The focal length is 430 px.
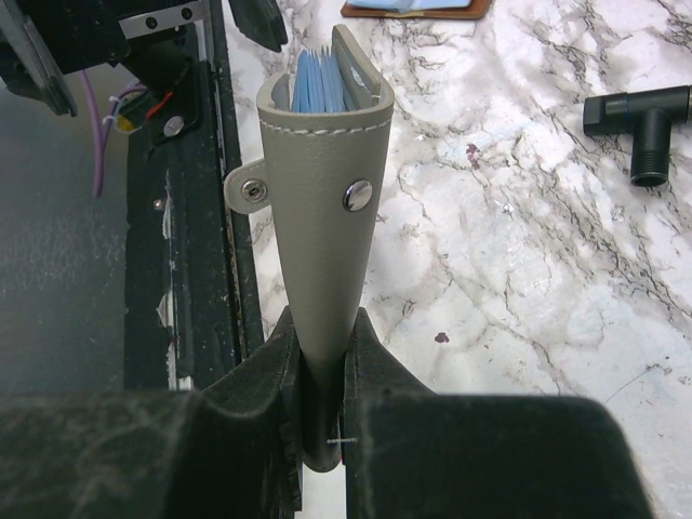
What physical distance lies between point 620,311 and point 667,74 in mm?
177

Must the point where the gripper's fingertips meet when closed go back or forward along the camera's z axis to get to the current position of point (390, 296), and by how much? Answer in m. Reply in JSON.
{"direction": "forward", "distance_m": 0.171}

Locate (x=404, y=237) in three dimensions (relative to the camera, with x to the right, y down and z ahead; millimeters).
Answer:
(43, -20, 333)

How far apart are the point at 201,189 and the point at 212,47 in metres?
0.217

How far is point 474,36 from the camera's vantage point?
0.374 metres

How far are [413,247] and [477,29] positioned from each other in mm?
212

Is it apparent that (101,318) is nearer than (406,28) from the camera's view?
No

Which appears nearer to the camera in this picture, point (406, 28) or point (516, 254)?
point (516, 254)

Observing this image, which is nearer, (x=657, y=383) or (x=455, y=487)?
(x=455, y=487)

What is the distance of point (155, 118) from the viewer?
1.694 ft

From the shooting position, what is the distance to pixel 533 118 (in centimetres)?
32.4

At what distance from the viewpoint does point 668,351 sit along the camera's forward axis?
0.787 feet

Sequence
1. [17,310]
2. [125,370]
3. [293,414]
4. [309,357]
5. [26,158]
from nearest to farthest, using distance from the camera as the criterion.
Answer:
[293,414] → [309,357] → [125,370] → [17,310] → [26,158]

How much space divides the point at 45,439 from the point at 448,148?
1.135 ft

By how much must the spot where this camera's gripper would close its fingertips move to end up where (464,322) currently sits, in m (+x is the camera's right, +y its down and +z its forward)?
(0.085, 0.022, 0.143)

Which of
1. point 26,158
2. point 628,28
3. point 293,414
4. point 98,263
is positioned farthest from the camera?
point 26,158

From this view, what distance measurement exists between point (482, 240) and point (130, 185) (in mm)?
410

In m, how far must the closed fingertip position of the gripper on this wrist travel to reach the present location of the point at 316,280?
0.061

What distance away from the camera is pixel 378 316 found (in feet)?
1.043

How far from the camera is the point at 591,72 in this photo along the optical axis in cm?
31.7

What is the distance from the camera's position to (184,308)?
0.399 metres

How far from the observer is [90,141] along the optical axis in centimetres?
57.0

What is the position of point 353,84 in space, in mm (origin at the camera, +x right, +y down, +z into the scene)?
(1, -40, 95)

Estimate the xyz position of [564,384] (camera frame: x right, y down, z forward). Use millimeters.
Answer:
(131, 74, 255)

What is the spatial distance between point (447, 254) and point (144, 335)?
11.53 inches

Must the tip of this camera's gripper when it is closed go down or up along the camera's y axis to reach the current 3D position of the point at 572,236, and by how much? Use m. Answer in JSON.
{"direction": "up", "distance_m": 0.037}

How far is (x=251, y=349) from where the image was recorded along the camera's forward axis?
1.170ft
